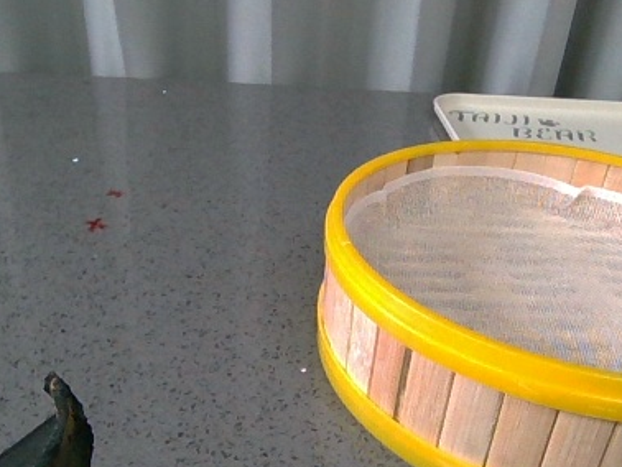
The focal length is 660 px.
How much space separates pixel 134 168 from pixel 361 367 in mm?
313

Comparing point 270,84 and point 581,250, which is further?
point 270,84

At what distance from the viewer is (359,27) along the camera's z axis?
71.6 cm

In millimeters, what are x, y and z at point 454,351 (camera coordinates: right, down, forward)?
(49, 40, 221)

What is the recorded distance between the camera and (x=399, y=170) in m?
0.367

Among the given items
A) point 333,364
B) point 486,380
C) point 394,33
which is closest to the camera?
point 486,380

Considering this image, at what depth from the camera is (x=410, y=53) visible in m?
0.703

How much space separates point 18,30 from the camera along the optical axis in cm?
70.9

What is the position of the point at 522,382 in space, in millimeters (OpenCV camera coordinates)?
(69, 48, 211)

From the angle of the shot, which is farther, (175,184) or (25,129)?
(25,129)

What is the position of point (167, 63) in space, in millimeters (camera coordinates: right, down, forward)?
(-157, -185, 731)

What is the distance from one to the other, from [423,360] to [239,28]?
0.548 metres

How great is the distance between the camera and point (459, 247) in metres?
0.358

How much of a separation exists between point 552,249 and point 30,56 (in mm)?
603

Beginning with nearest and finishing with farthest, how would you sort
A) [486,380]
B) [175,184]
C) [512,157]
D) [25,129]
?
[486,380], [512,157], [175,184], [25,129]

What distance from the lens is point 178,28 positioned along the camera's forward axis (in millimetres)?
720

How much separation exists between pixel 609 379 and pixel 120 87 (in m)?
0.630

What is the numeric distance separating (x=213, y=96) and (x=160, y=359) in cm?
45.2

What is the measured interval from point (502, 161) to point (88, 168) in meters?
0.307

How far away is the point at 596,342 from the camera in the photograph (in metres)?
0.287

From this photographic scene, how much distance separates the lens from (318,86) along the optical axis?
2.471 feet

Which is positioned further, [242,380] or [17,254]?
[17,254]

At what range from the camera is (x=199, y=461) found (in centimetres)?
24.9
